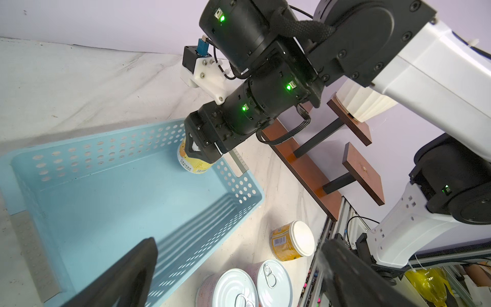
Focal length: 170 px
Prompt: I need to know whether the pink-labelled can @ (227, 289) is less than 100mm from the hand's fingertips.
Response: no

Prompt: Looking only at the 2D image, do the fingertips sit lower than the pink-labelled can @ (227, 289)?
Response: no

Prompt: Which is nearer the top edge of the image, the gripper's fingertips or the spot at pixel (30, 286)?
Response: the gripper's fingertips

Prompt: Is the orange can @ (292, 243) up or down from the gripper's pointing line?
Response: down

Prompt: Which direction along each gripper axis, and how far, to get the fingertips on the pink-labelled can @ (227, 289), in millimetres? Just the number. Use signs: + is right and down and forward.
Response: -19, 187, 74

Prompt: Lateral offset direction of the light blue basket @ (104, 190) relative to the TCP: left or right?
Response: left

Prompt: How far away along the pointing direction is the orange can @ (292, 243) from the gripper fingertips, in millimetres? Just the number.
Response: 170

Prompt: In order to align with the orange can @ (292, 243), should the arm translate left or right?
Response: right

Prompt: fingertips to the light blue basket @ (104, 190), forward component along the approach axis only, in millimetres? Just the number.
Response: 156

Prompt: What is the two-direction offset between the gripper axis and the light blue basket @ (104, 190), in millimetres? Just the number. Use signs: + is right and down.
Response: -217, 87

